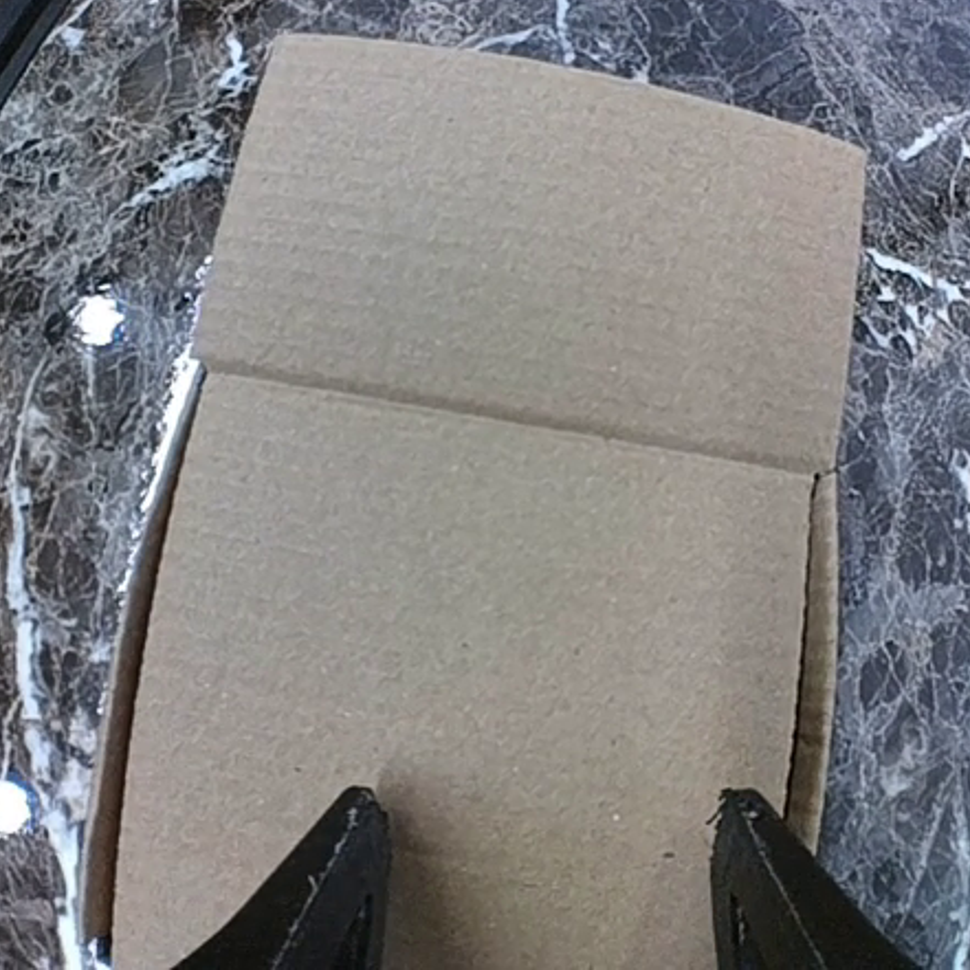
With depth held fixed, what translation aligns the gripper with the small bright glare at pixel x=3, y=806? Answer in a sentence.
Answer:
It needs 13.2 centimetres left and 4.9 centimetres down.
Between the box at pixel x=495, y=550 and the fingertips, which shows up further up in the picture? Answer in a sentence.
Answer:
In the picture, the box at pixel x=495, y=550 appears further up.
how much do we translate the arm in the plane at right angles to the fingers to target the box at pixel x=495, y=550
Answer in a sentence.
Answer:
Slide 0.8 centimetres left and 2.7 centimetres up.
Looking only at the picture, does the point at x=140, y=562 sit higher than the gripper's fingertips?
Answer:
Yes.
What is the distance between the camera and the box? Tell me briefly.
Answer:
10.8 centimetres from the camera.
